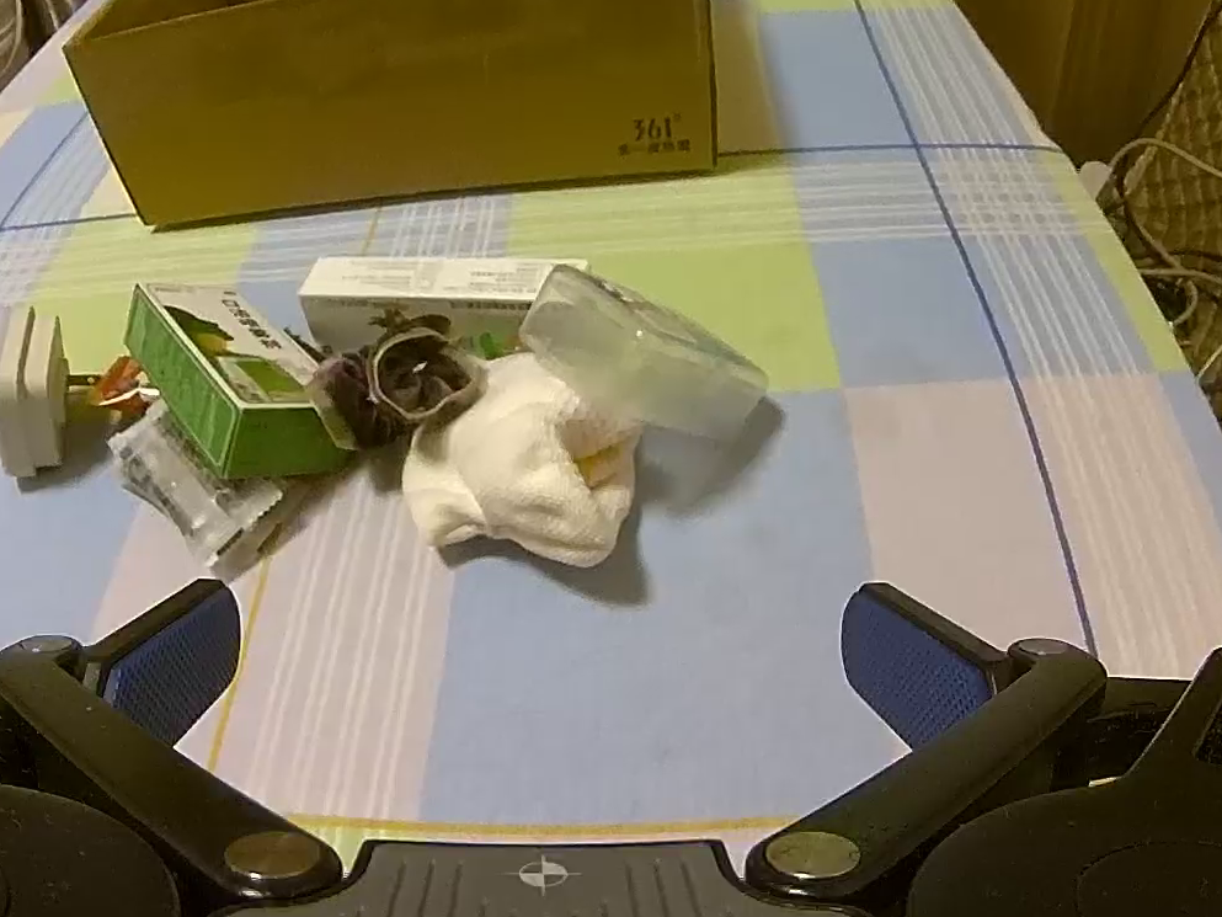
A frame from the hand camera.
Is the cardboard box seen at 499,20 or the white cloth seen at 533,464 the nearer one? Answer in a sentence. Comparing the cardboard box seen at 499,20 and the white cloth seen at 533,464, the smaller distance from the camera belongs to the white cloth.
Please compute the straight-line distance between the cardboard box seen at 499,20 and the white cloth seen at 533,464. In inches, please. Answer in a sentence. Going straight from the cardboard box seen at 499,20 to the white cloth seen at 533,464 covers 9.0 inches.
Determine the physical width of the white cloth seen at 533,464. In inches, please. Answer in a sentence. To fit around the white cloth seen at 533,464, the fingers should spread 3.3 inches.
